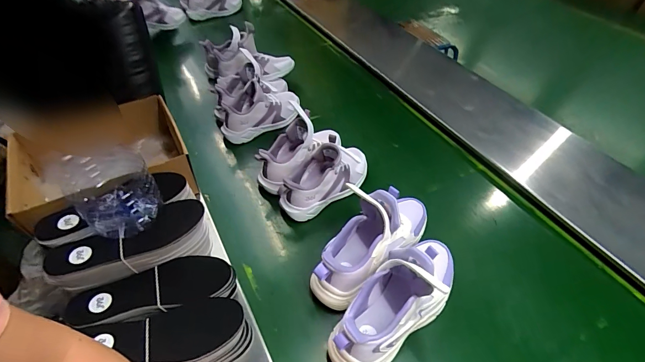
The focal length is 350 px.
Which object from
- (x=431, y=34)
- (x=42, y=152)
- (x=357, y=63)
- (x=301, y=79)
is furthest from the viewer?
(x=431, y=34)

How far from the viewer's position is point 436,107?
0.874 metres

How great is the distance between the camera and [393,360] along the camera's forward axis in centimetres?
48.7

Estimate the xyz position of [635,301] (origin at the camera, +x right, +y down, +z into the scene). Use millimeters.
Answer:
(496, 191, 547)

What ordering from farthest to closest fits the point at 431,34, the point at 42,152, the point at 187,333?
the point at 431,34 → the point at 42,152 → the point at 187,333

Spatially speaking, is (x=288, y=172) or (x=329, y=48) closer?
(x=288, y=172)

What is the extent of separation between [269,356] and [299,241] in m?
0.223

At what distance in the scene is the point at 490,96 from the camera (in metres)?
0.818

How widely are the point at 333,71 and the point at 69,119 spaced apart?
28.00 inches

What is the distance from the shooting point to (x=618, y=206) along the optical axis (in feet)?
2.048

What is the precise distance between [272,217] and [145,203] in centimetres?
23.9

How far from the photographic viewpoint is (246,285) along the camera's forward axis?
0.569 m

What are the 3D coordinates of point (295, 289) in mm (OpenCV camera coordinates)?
(-45, 181, 574)

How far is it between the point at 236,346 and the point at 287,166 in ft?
1.072

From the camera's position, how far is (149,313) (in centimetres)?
45.6

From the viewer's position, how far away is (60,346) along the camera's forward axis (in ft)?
1.007

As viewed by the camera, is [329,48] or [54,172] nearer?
[54,172]

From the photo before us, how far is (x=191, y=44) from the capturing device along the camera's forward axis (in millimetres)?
1041

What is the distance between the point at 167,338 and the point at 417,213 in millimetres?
419

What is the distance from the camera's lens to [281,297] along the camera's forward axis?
56.6 cm

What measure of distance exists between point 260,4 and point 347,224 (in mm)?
1202

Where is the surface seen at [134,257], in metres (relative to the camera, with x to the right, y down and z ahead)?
(-0.259, 0.105, 0.475)

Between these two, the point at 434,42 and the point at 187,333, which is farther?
the point at 434,42
